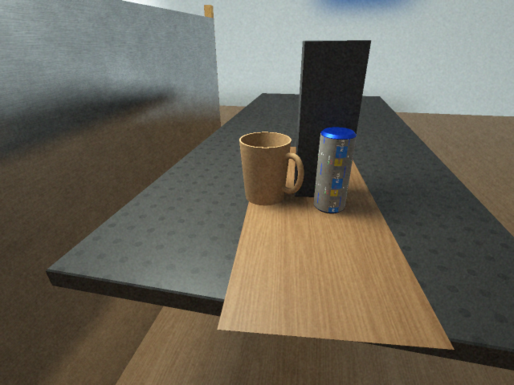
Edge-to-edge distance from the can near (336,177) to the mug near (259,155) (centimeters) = 2
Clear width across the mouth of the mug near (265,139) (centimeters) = 8
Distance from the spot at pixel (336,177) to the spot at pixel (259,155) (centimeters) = 13
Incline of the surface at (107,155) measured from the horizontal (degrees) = 90
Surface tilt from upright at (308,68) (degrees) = 0
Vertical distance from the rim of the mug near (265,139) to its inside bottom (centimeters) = 11
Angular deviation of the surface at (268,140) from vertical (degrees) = 4
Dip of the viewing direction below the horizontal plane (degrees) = 28
